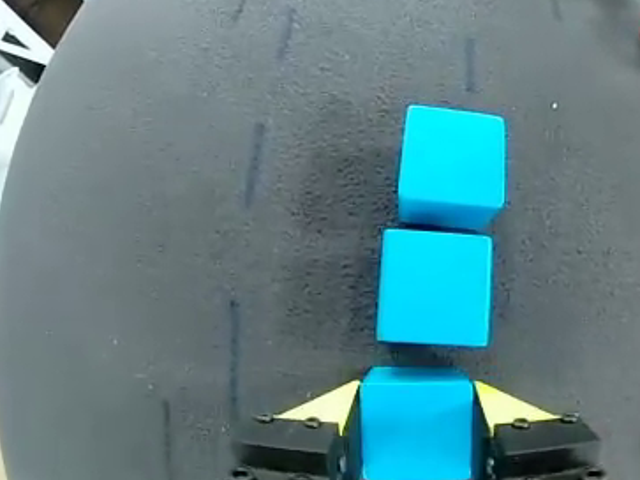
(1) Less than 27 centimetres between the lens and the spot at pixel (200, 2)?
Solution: yes
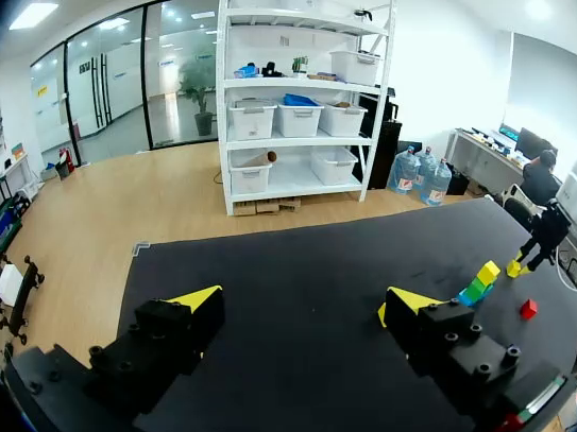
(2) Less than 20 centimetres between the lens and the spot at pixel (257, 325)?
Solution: no
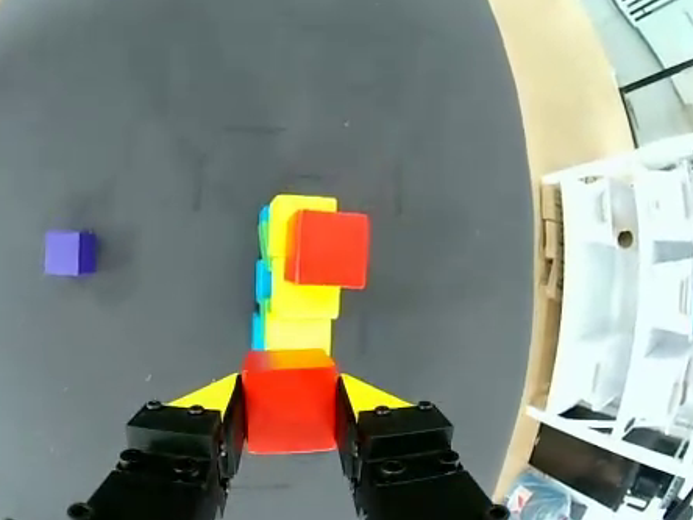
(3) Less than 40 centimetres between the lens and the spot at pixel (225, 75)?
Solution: yes
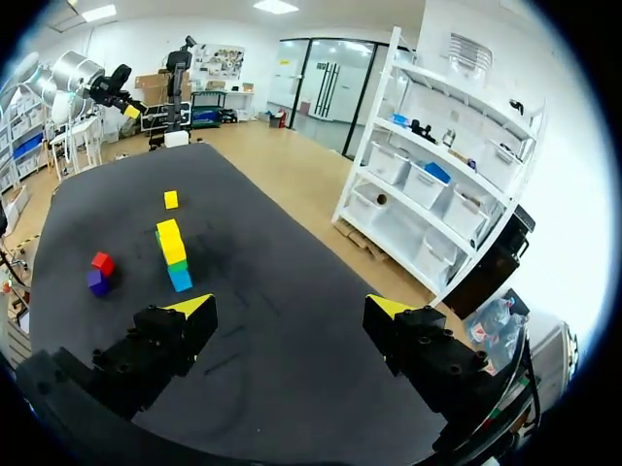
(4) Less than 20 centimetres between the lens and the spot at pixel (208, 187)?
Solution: no
